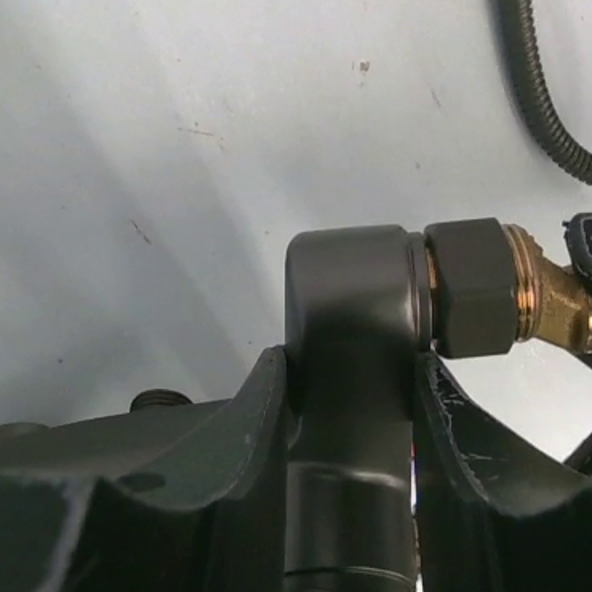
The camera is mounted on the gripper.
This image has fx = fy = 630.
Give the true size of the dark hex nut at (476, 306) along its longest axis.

2.8 centimetres.

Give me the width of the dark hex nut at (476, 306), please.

It measures about 1.5 centimetres.

